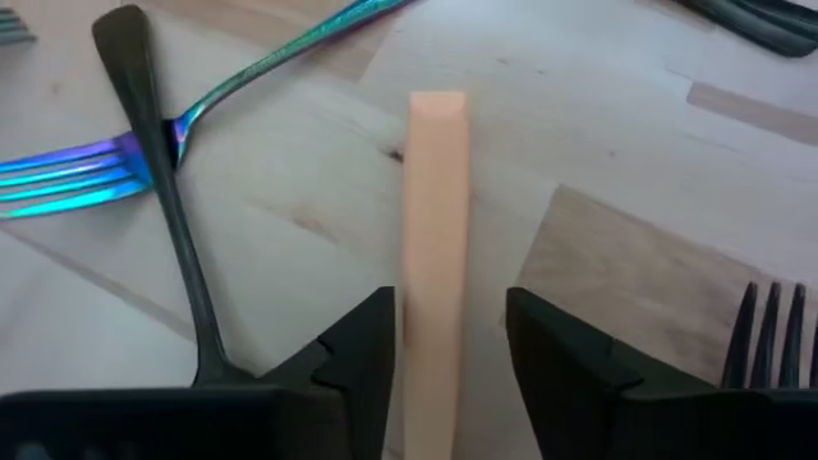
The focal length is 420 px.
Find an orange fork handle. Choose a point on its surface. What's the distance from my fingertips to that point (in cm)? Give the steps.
Where the fingertips would meet: at (451, 306), depth ≈ 11.0 cm
Orange fork handle: at (435, 219), depth ≈ 12.1 cm
Forward = object depth - fingertip depth = 12.1 - 11.0 = 1.1 cm
Right of the fingertips ≈ -0.4 cm
Down from the fingertips ≈ -2.3 cm
Straight-line distance = √(forward² + right² + down²) = √(1.1² + (-0.4)² + (-2.3)²) = 2.6 cm
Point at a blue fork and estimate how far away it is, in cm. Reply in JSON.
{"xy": [77, 173], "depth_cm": 13.3}
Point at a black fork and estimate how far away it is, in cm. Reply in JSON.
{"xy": [168, 219], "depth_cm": 12.7}
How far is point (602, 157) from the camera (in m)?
0.127
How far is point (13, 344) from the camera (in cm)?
12.2
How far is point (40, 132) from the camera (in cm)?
14.4
